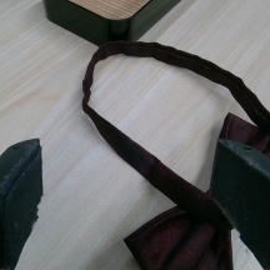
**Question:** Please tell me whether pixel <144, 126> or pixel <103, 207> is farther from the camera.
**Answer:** pixel <144, 126>

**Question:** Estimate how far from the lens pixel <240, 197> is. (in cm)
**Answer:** 8.9

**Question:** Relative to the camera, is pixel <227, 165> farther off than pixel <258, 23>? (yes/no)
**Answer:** no

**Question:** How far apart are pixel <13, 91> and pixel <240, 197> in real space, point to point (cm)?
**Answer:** 17.7

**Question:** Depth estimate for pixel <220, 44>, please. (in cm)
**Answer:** 25.1

